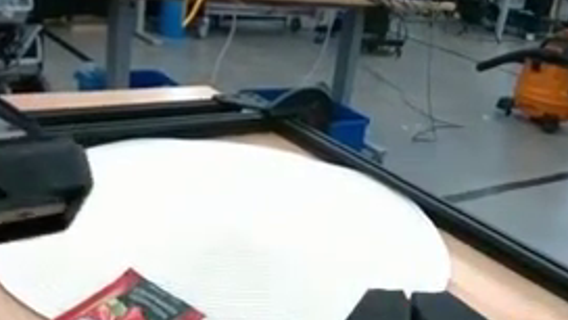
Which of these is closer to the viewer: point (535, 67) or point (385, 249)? point (385, 249)
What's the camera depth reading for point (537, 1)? 5.0 meters
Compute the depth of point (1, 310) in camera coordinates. 0.4 meters
